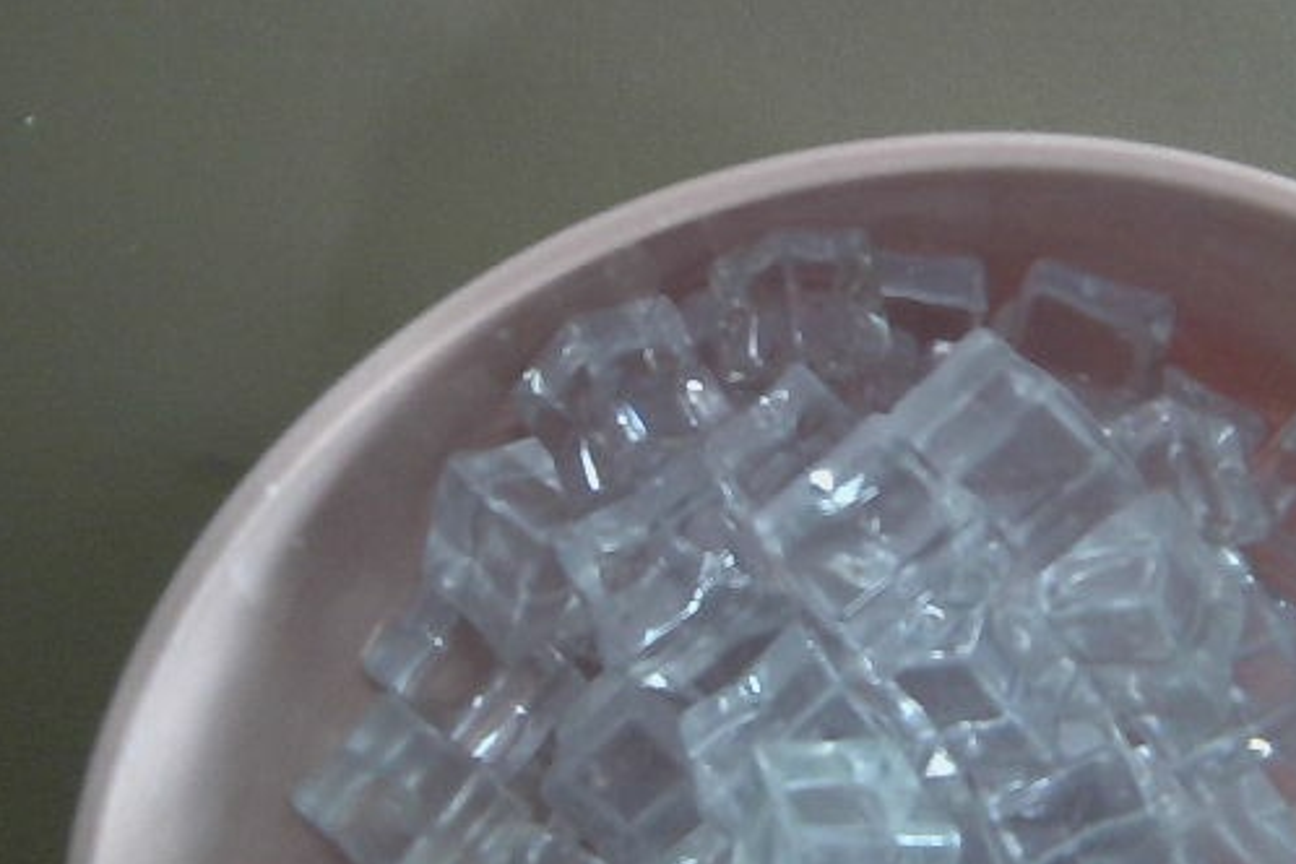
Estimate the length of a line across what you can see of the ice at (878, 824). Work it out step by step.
Actual size ≈ 2.6 cm
Endpoints: (745, 824), (951, 824)
Size in the image = 951 − 745 = 206 px
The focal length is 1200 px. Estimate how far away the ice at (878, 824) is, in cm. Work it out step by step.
Depth = focal length × actual size / size in the image = 1200 × 2.6 / 206 = 15.1 cm
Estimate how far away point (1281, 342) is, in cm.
17.1
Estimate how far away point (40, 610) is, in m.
0.227
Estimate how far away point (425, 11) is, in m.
0.215
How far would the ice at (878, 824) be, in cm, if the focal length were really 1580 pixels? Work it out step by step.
Depth = focal length × actual size / size in the image = 1580 × 2.6 / 206 = 19.9 cm
